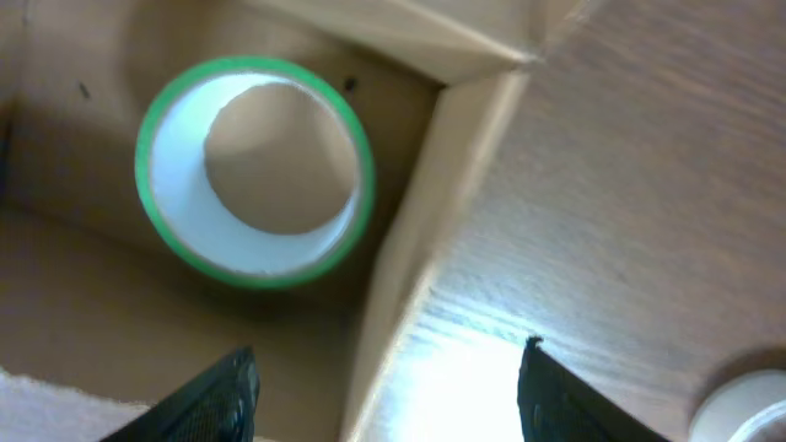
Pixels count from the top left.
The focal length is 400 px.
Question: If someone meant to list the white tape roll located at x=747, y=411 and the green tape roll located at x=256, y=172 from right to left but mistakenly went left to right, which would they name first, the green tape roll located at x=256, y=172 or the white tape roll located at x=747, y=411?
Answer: the green tape roll

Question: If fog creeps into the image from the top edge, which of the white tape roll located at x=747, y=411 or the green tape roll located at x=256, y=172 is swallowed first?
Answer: the green tape roll

